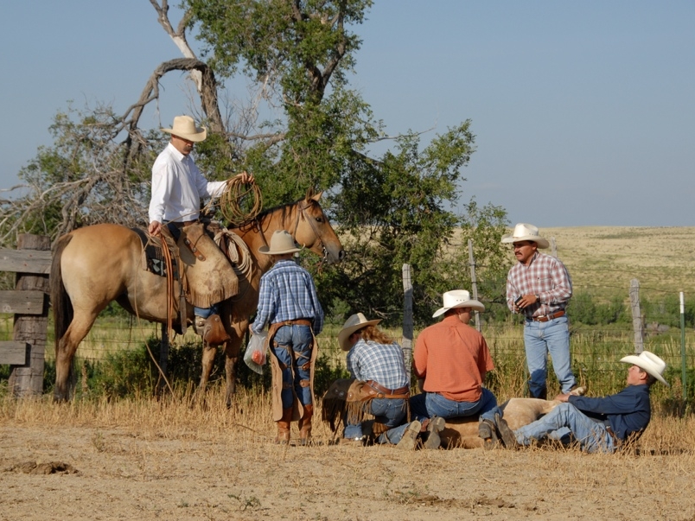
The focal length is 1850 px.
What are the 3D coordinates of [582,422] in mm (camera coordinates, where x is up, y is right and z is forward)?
(-1335, 1938, 15302)

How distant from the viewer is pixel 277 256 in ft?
54.4

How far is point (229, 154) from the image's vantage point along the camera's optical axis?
26.2 meters

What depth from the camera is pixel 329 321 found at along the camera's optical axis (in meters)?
30.8

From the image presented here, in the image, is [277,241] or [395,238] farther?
[395,238]

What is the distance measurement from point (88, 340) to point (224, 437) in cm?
1382

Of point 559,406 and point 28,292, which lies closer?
point 559,406

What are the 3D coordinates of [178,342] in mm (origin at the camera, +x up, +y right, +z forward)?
(-1149, -2364, 25951)

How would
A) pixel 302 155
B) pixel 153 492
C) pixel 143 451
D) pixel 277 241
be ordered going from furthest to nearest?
pixel 302 155
pixel 277 241
pixel 143 451
pixel 153 492

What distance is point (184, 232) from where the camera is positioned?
62.9 feet

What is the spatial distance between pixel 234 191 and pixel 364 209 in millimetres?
5997

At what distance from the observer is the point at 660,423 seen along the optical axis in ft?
63.1

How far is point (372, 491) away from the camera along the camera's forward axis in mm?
11671

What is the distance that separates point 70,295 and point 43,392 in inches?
116

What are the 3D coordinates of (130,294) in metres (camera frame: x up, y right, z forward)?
(-0.35, -2.23, 19.00)

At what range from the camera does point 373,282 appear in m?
27.2

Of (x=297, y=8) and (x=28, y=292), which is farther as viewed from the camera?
(x=297, y=8)

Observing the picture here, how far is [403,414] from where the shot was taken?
15834mm

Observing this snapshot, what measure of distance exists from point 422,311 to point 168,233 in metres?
8.87

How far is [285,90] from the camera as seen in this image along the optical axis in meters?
25.8

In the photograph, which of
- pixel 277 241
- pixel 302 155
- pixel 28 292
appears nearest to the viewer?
pixel 277 241

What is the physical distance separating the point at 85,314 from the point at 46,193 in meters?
7.60

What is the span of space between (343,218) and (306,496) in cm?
1570
